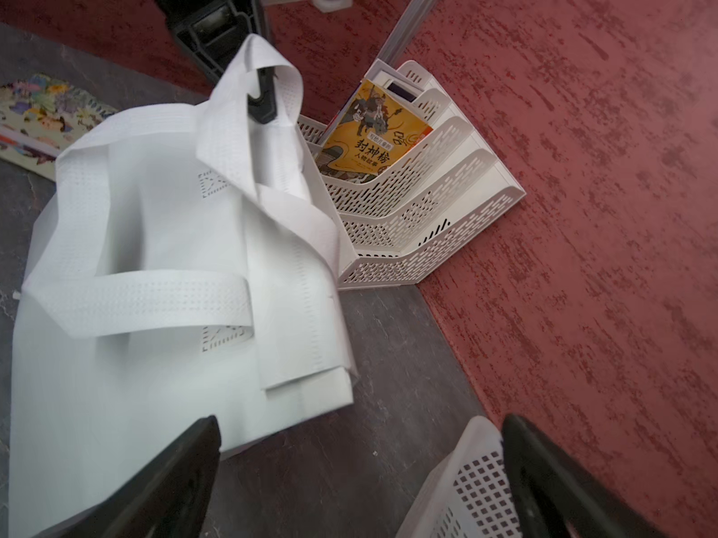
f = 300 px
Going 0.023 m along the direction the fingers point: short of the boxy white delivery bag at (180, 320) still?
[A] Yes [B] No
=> A
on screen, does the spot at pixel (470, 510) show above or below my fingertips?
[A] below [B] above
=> A
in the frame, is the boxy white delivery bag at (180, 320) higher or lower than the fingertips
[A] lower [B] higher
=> B
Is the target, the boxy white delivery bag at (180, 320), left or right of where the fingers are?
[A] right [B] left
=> B
